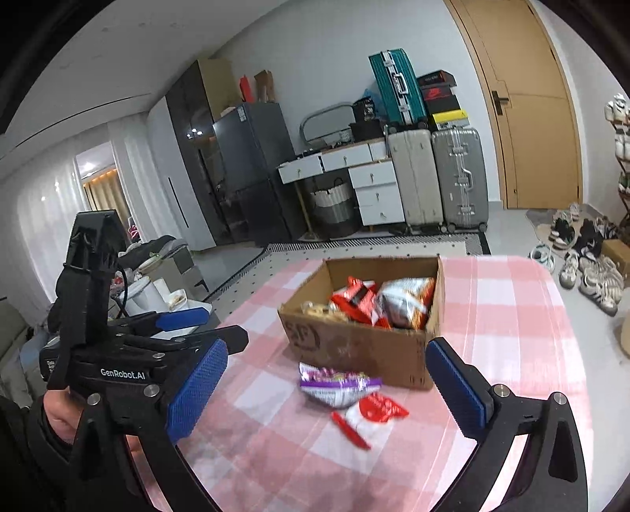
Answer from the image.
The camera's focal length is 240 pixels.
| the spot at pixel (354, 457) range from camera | 9.1in. |
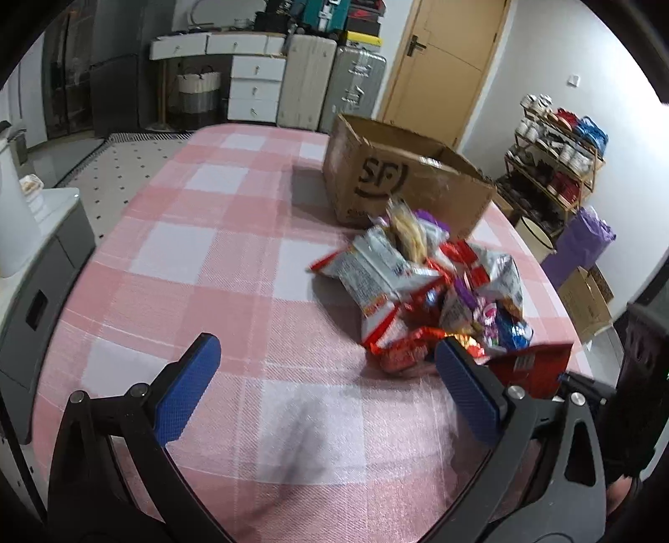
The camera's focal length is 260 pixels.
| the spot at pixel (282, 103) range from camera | 75.9in. |
